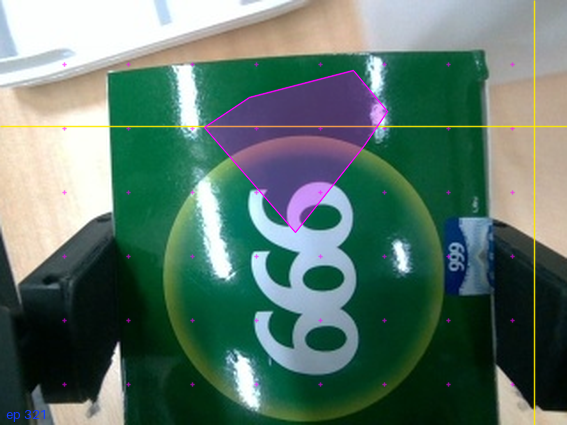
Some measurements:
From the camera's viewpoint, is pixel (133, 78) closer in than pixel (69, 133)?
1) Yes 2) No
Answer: 1) Yes
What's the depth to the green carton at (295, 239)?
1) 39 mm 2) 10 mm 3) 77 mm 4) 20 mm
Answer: 3) 77 mm
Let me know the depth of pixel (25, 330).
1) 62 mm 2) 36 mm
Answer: 1) 62 mm
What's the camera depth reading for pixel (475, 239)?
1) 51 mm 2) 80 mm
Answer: 2) 80 mm
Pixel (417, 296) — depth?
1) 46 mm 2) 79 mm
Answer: 2) 79 mm
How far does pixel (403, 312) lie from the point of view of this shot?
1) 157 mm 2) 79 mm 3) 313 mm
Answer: 2) 79 mm
